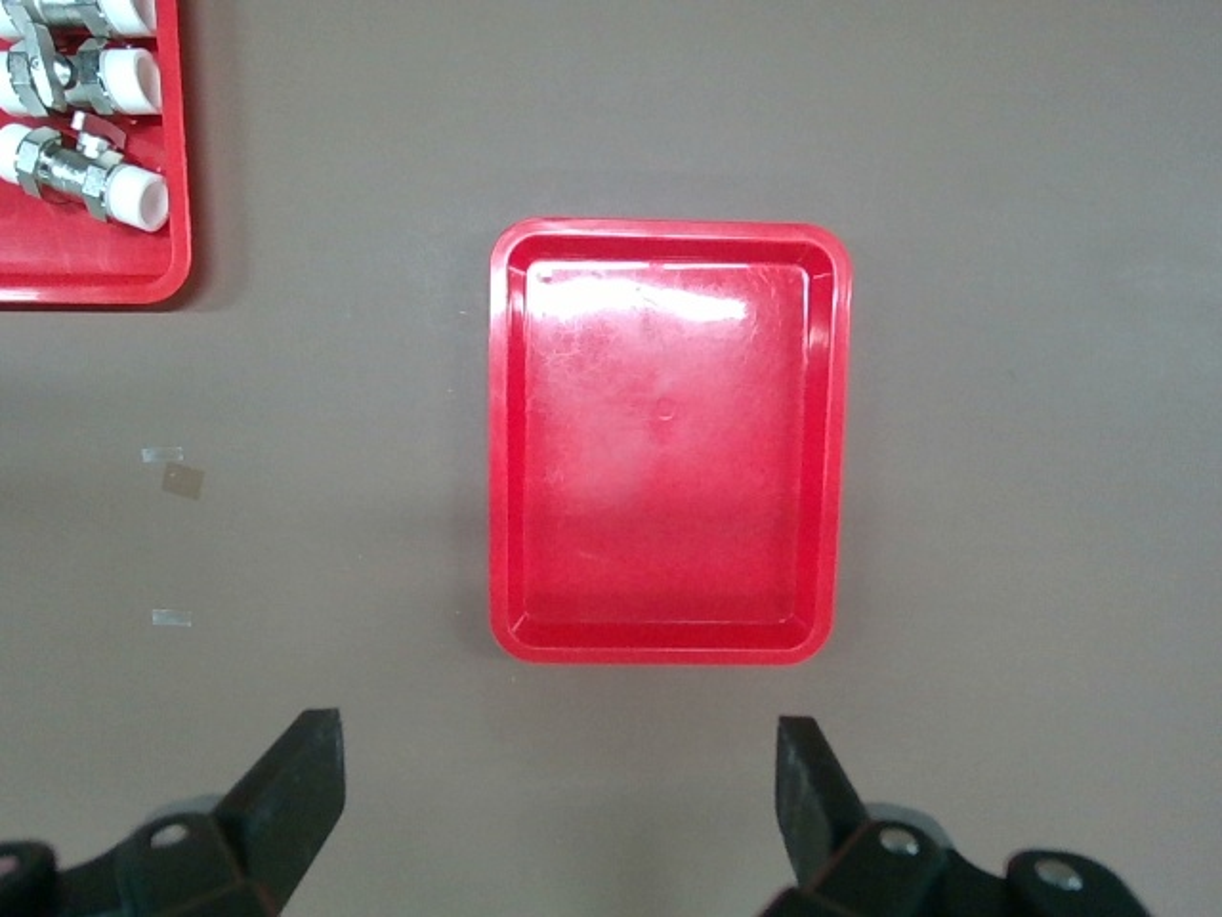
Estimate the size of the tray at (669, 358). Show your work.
Actual size ≈ 32.9 cm
Opposite edges: (661, 662), (672, 223)
Apparent size = sqrt((672 - 661)^2 + (662 - 223)^2) = 439 px
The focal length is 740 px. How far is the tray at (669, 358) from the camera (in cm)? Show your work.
Distance = focal length * actual size / apparent size = 740 * 32.9 / 439 = 55.5 cm
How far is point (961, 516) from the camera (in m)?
0.592
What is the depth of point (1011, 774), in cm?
61.9
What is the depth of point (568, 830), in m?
0.616
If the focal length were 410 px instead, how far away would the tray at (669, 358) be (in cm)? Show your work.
Distance = focal length * actual size / apparent size = 410 * 32.9 / 439 = 30.7 cm
